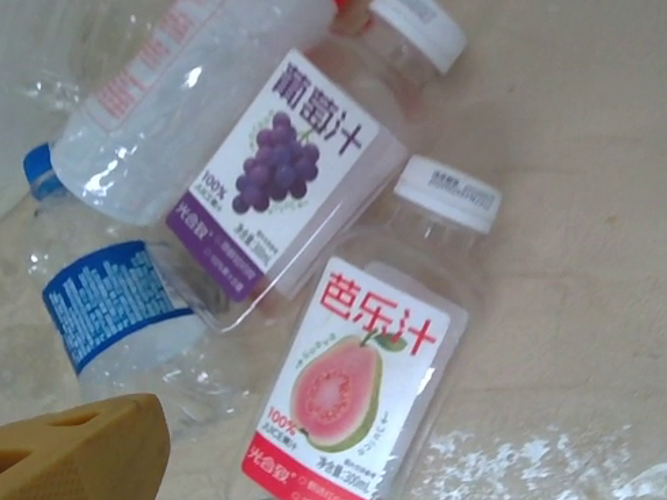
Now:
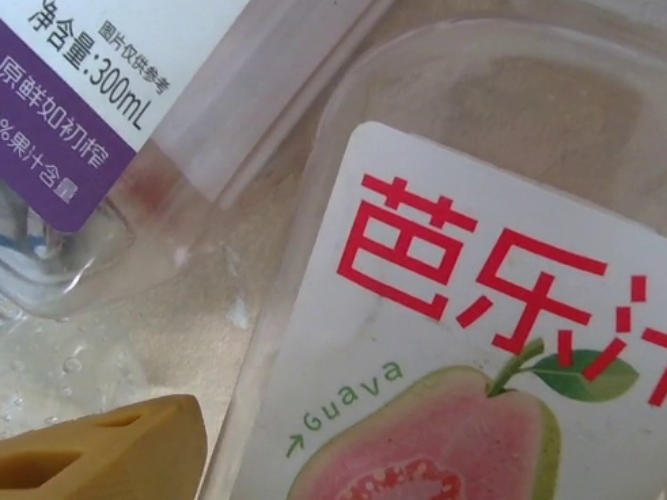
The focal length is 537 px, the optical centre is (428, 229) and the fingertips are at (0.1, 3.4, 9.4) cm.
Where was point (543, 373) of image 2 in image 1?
[377, 340]
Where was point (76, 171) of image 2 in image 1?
[243, 280]
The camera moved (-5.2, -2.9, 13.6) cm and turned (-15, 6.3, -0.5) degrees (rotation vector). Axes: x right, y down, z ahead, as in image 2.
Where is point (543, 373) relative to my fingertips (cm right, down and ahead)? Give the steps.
Match in image 1: (377, 340)
Lens distortion: small
Corrected for the turn = (377, 340) rotated by (15, -6.3, 0.5) degrees = (317, 198)
Disparity in x = 317 - 543 = -226 px
Pixels from centre = 317 - 428 = -111 px
Depth = (focal length * move right - pixels from centre * move ahead) / disparity = (537 * (-5.2) - (-111) * 13.6) / (-226) = (-2792.4 - (-1509.6)) / (-226) = -1282.8 / (-226) = 5.7 cm
Right of the camera = (x - centre x) * depth / focal length = (543 - 428) * 5.7 / 537 = 1.2 cm
Down from the camera = (y - centre y) * depth / focal length = (373 - 229) * 5.7 / 537 = 1.5 cm
Offset = (right, down, depth) - fingertips = (1.2, 1.5, 5.7) - (0.1, 3.4, 9.4) = (1.1, -1.9, -3.7) cm
Is that point where the fingertips would close? no
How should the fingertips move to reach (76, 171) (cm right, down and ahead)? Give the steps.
Match in image 1: (243, 280)
Lens distortion: small
Corrected for the turn = (243, 280) rotated by (15, -6.3, 0.5) degrees = (172, 135)
Disparity in x = 172 - 76 = 96 px
Pixels from centre = 172 - 428 = -256 px
Depth = (focal length * move right - pixels from centre * move ahead) / disparity = (537 * (-5.2) - (-256) * 13.6) / 96 = (-2792.4 - (-3481.6)) / 96 = 689.2 / 96 = 7.2 cm
Right of the camera = (x - centre x) * depth / focal length = (76 - 428) * 7.2 / 537 = -4.7 cm
Down from the camera = (y - centre y) * depth / focal length = (171 - 229) * 7.2 / 537 = -0.8 cm
Offset = (right, down, depth) - fingertips = (-4.7, -0.8, 7.2) - (0.1, 3.4, 9.4) = (-4.8, -4.2, -2.2) cm
Is that point where the fingertips would close? no
